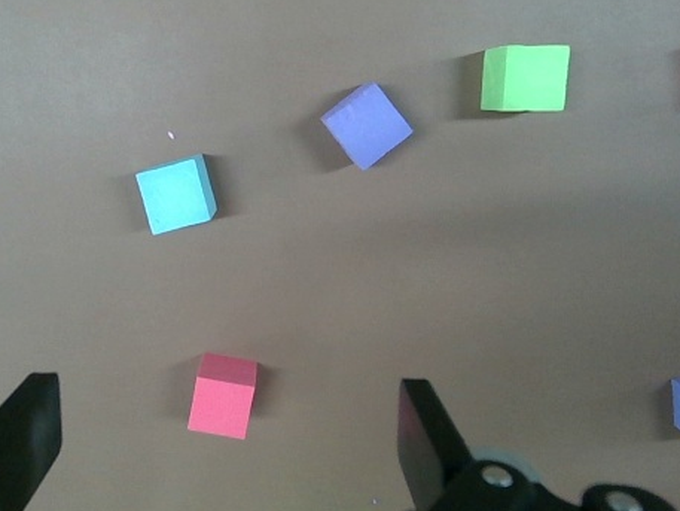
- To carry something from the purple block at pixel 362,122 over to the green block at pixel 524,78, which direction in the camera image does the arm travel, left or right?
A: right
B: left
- A
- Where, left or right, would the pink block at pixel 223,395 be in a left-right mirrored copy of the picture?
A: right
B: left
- A
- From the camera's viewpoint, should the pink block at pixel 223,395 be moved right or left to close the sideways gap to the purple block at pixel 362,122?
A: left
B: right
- B
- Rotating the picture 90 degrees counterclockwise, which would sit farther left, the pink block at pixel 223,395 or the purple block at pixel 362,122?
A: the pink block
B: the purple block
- B
